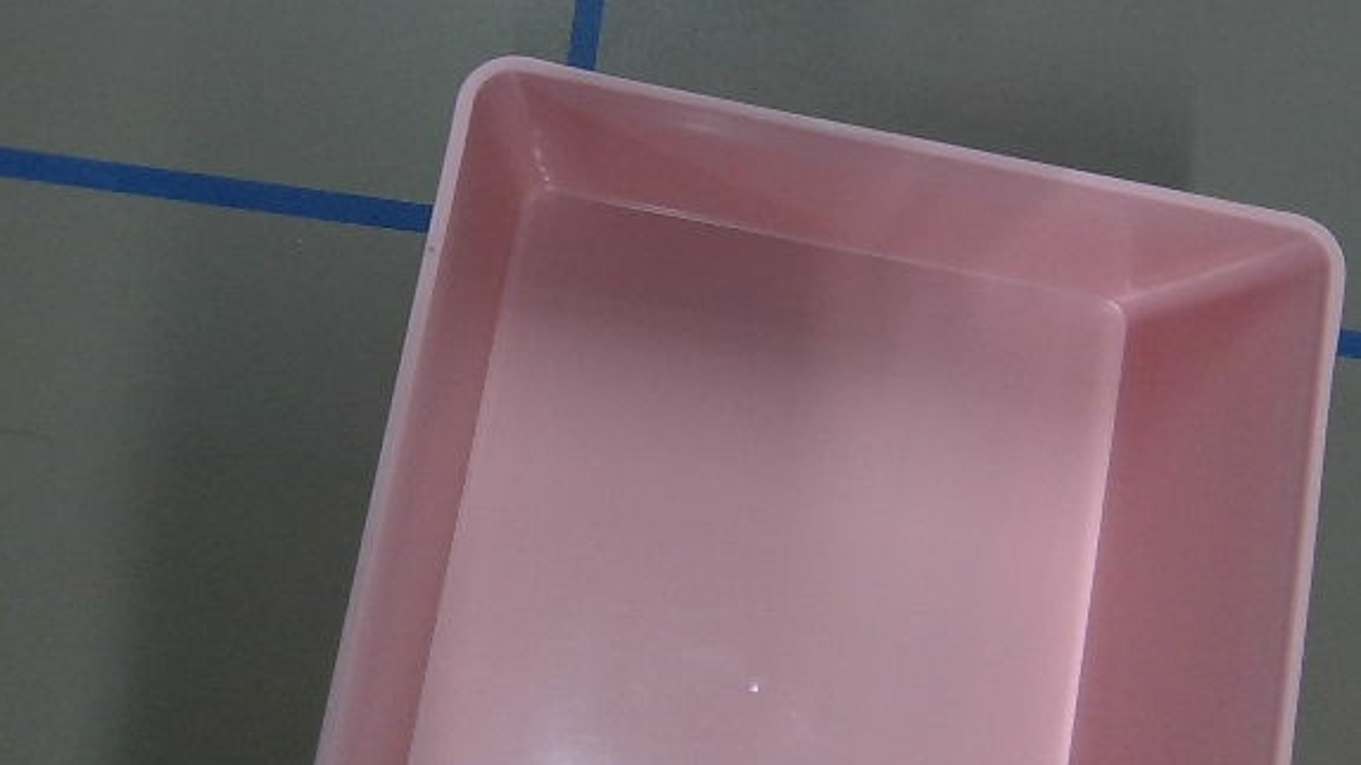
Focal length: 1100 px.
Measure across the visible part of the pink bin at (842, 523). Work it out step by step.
True size ≈ 24.8 cm
Edge pixels: (381, 475), (1299, 661)
Apparent size = √((1299 - 381)² + (661 - 475)²) = 937 px
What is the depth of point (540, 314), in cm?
38.0
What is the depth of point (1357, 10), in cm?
42.0
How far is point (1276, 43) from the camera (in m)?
0.416
